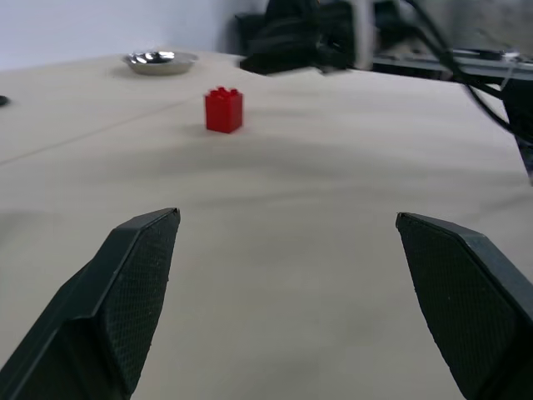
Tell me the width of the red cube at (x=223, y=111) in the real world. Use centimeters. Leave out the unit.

4.2

